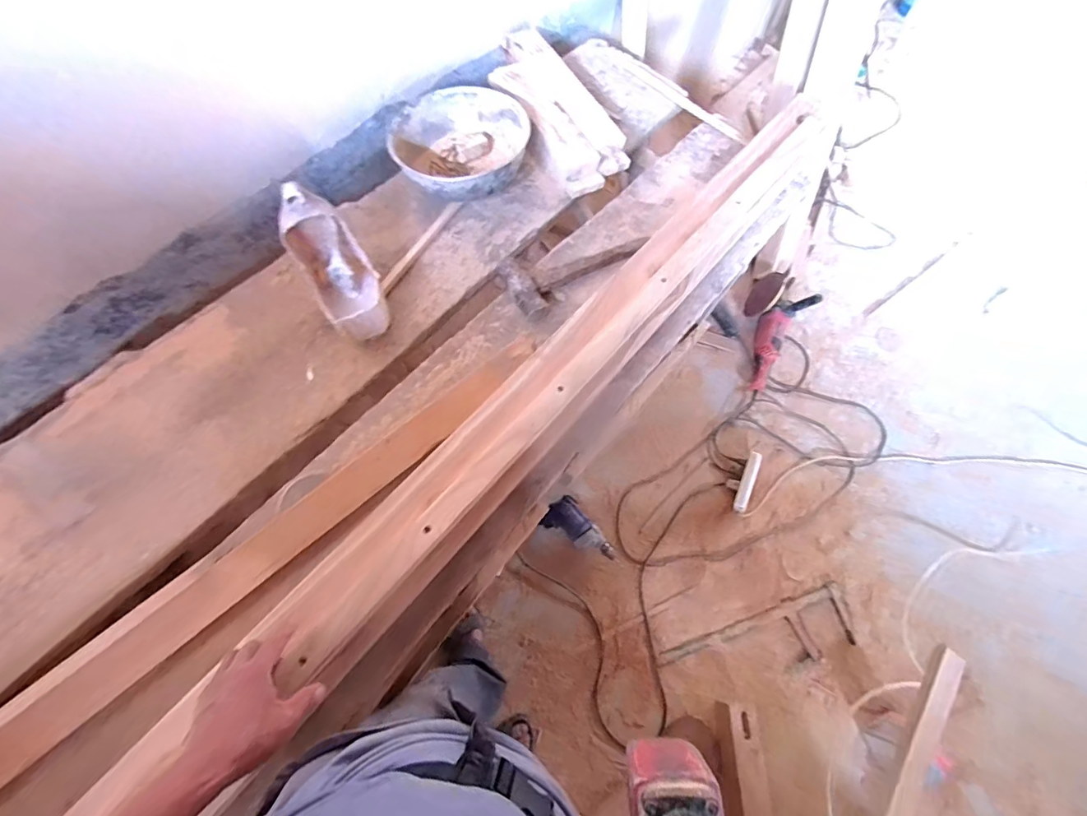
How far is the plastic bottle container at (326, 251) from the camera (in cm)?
77.0
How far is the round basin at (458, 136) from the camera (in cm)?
97.9
